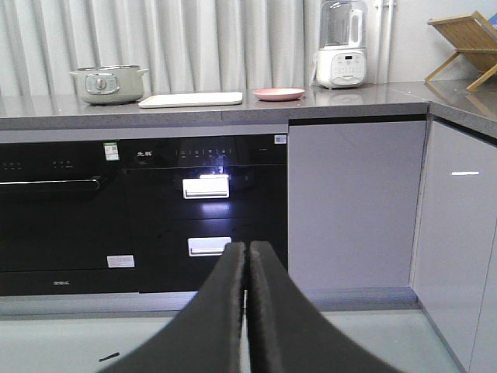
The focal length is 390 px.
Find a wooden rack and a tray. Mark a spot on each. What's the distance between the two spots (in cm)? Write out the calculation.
Wooden rack: pixel (466, 47), depth ≈ 160.6 cm
Tray: pixel (190, 99), depth ≈ 145.4 cm
Gap in the image plane ≈ 114.7 cm
Depth gap = 160.6 - 145.4 = 15.2 cm
Total distance = √(gap in the image plane² + depth gap²) = √(114.7² + 15.2²) = 115.7 cm
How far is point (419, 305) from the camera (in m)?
1.535
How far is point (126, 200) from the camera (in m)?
1.399
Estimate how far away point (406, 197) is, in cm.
137.3
